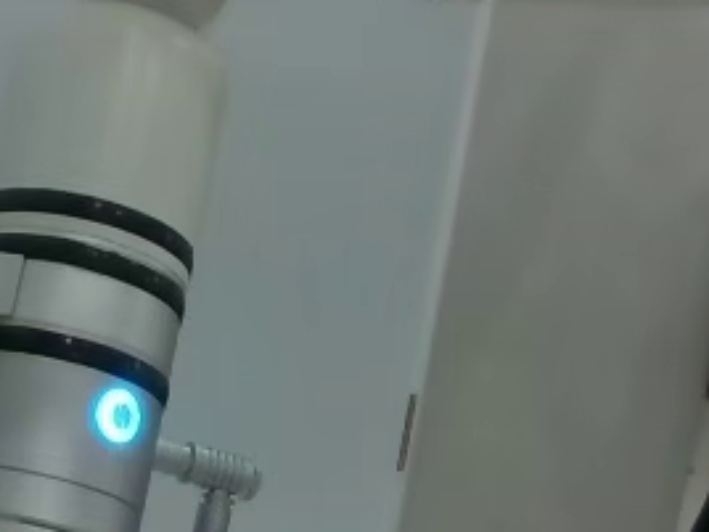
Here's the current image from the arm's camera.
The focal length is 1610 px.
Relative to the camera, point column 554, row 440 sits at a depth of 181 cm.
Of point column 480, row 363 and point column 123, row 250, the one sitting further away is point column 480, row 363.
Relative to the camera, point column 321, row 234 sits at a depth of 84 cm.
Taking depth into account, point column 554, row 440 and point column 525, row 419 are 4 cm apart.
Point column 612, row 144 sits 178 cm from the camera.
